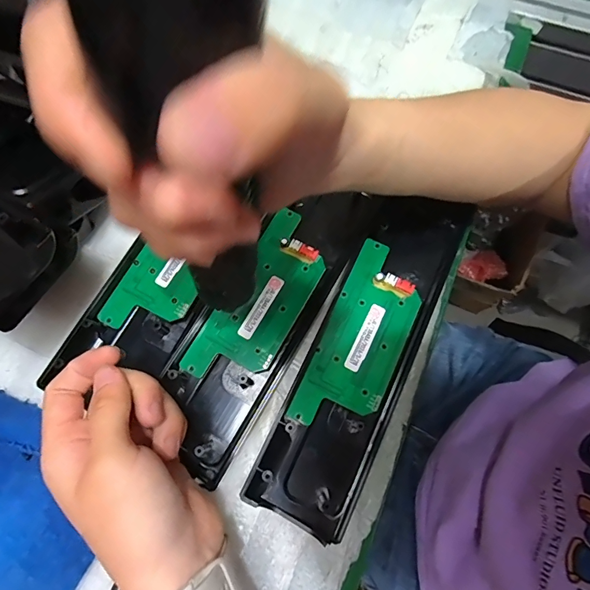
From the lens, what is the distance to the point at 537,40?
1.275 feet

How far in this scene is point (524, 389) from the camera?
1.242ft

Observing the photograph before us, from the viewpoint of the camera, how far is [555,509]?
0.814 feet

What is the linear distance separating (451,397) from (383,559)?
0.172 m

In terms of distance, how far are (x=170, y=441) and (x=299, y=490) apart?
9.2cm

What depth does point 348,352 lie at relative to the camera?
0.880 feet

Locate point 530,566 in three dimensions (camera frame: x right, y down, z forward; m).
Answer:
(0.147, 0.170, 0.245)

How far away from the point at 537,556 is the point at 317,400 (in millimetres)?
166

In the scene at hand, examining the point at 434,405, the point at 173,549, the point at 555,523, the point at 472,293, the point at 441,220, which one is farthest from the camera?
the point at 472,293

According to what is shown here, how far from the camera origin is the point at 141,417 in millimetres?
204

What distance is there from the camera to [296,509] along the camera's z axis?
0.247m

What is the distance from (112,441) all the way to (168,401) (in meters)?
0.047

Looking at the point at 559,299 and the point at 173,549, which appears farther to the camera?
the point at 559,299

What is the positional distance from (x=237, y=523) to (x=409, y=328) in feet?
0.558

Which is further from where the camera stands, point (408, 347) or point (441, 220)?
point (441, 220)

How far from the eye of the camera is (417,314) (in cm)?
28.0

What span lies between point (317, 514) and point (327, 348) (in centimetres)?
10.4

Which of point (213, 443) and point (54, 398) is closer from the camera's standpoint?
point (54, 398)

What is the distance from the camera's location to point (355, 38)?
0.358 metres

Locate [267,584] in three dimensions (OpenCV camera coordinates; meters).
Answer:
(-0.016, 0.174, 0.236)

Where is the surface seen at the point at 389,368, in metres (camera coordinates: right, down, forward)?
(0.065, 0.050, 0.268)

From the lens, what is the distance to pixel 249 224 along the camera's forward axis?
0.134m

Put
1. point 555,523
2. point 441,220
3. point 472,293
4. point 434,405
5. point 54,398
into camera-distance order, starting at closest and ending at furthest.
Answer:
point 54,398, point 555,523, point 441,220, point 434,405, point 472,293
